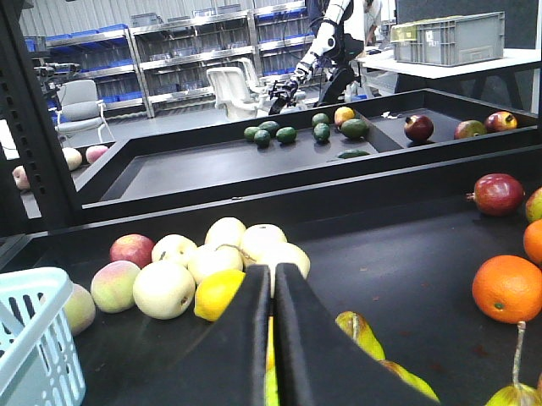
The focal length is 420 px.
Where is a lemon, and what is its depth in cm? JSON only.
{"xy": [217, 289], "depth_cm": 57.6}
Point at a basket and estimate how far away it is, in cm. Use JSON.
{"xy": [40, 368], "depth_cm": 40.9}
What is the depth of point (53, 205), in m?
0.841
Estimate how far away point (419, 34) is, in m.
2.370
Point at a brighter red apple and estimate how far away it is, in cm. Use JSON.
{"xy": [418, 124], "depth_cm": 119.3}
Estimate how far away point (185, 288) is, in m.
0.609
